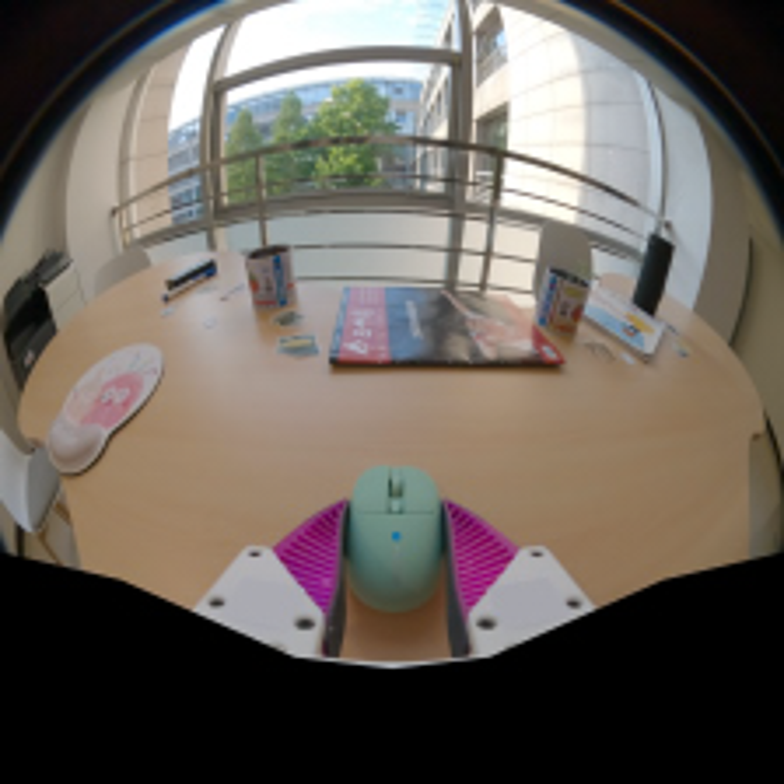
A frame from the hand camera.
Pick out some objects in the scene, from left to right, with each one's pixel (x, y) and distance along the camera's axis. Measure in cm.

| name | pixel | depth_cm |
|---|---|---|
| printed mug | [271, 271] | 38.4 |
| small card | [302, 344] | 35.0 |
| magazine | [376, 323] | 38.0 |
| white chair | [565, 246] | 113.4 |
| printed mug | [565, 295] | 36.5 |
| magazine | [617, 316] | 46.2 |

